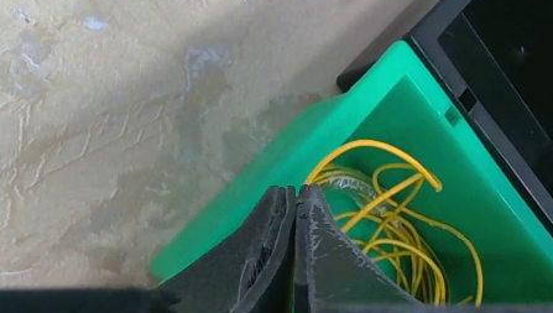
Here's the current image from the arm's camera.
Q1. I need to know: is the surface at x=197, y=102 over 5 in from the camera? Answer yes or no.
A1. Yes

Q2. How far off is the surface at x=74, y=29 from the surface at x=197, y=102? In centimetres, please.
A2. About 5.7 cm.

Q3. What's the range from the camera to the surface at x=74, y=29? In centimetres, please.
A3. Roughly 21.9 cm from the viewpoint.

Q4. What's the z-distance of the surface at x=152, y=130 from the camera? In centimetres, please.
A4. 22.9 cm from the camera.

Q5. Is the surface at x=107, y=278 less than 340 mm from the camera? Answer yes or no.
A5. Yes

